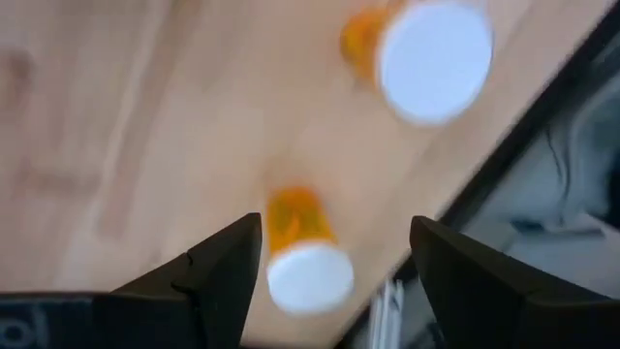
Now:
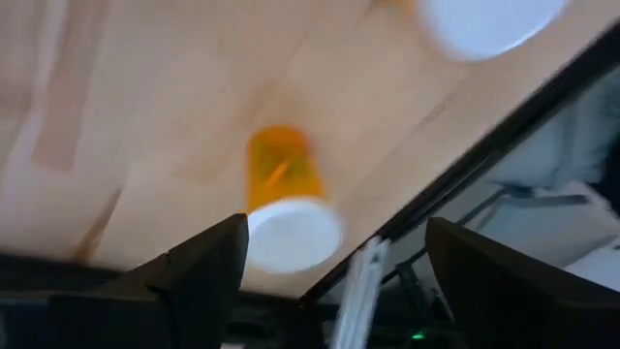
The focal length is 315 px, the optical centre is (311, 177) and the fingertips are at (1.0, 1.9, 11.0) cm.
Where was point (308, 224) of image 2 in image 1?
[322, 264]
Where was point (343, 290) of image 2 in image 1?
[367, 335]
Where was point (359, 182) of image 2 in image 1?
[365, 230]
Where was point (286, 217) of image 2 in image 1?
[302, 260]
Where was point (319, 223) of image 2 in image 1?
[330, 262]
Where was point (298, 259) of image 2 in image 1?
[317, 296]
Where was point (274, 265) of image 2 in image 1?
[297, 306]
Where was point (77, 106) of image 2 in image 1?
[132, 183]
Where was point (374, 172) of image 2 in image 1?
[376, 218]
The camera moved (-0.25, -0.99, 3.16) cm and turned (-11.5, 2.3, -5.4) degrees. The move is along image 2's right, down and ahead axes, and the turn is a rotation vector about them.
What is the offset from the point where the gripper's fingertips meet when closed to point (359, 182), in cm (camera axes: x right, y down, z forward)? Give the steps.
Same point in image 1: (365, 230)
Lens distortion: small, but the shift is too small to rely on once the turn is undone
Depth by eye ≈ 21.8 cm
Right of the camera = (x - centre x) × depth / focal length = (359 - 311) × 21.8 / 315 = 3.3 cm
Down from the camera = (y - centre y) × depth / focal length = (182 - 177) × 21.8 / 315 = 0.3 cm
Offset = (right, down, depth) - fingertips = (3.3, 0.3, 21.8) - (1.0, 1.9, 11.0) = (2.3, -1.6, 10.8) cm
If I closed now, would that point be between the fingertips? no
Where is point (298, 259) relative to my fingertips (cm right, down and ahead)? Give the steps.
Same point in image 1: (317, 296)
Lens distortion: small
With the camera's turn undone = (317, 296) rotated by (11.5, -2.3, 5.4) degrees = (297, 228)
Parallax in y = 228 - 259 = -31 px
Pixels from centre = 228 - 177 = 51 px
Depth = (focal length × move down - pixels from centre × move ahead) / parallax = (315 × (-0.99) - 51 × 3.16) / (-31) = (-311.85 - 161.16) / (-31) = -473.01 / (-31) = 15.3 cm
Right of the camera = (x - centre x) × depth / focal length = (298 - 311) × 15.3 / 315 = -0.6 cm
Down from the camera = (y - centre y) × depth / focal length = (259 - 177) × 15.3 / 315 = 4.0 cm
Offset = (right, down, depth) - fingertips = (-0.6, 4.0, 15.3) - (1.0, 1.9, 11.0) = (-1.6, 2.1, 4.3) cm
If I closed now, would that point be between the fingertips? no
